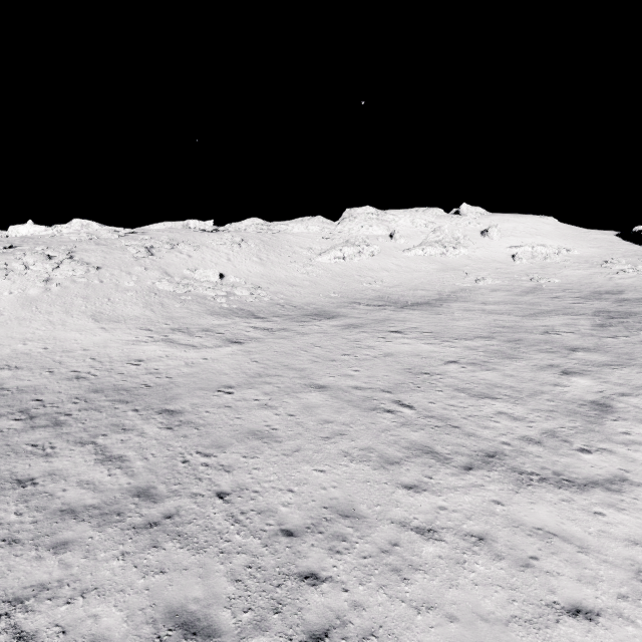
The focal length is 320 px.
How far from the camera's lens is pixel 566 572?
7.64m

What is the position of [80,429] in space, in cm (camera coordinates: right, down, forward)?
(-875, 397, 1170)

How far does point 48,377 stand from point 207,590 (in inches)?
580

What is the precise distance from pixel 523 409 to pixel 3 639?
1707 cm

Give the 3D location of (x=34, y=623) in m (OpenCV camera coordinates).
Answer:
(-5.34, 5.64, 5.98)

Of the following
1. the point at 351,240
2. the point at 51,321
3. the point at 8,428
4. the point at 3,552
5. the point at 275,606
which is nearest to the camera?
the point at 275,606

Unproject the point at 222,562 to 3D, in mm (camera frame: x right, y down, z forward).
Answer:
(-2250, 5493, 7309)

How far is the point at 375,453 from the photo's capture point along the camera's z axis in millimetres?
11141

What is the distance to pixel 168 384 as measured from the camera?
15250mm

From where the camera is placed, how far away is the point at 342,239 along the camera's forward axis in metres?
57.2

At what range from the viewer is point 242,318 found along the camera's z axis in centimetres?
2662

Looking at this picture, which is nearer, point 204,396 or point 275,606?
point 275,606

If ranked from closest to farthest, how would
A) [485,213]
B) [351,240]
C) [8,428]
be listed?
[8,428] → [351,240] → [485,213]

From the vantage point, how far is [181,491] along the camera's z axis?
9.17 metres

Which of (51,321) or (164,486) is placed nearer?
(164,486)

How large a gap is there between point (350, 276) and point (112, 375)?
1280 inches

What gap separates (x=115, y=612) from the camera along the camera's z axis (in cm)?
624

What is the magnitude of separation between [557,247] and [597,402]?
51028 mm

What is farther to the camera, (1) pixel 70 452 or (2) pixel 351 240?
(2) pixel 351 240

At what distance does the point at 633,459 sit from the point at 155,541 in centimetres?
1554

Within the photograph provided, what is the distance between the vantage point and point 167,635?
596cm

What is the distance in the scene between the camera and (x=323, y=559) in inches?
297

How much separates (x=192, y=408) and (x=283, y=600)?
829 cm
